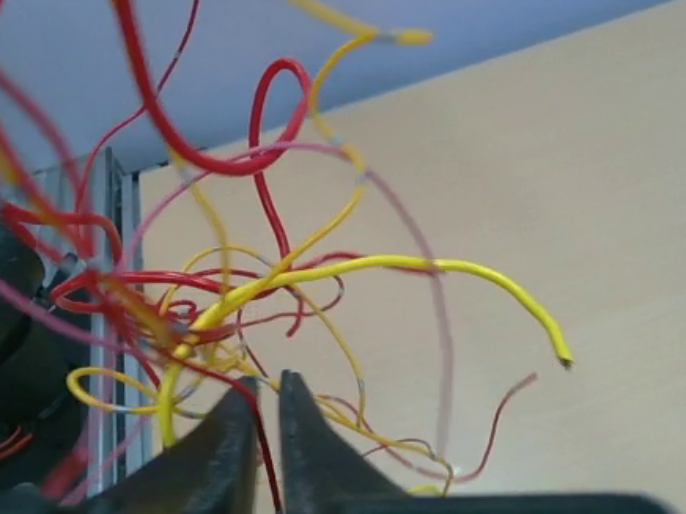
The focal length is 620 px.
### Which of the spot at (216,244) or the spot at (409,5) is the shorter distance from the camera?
It's the spot at (216,244).

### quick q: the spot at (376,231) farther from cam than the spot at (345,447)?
Yes

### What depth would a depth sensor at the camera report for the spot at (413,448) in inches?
Somewhere near 13 in.

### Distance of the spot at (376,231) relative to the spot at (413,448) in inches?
Around 7 in, point to point.

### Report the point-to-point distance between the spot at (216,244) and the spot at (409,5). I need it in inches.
Just about 12 in.

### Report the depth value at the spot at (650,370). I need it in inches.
Around 13 in.

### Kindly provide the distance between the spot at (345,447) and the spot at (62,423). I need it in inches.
About 13 in, straight-line.

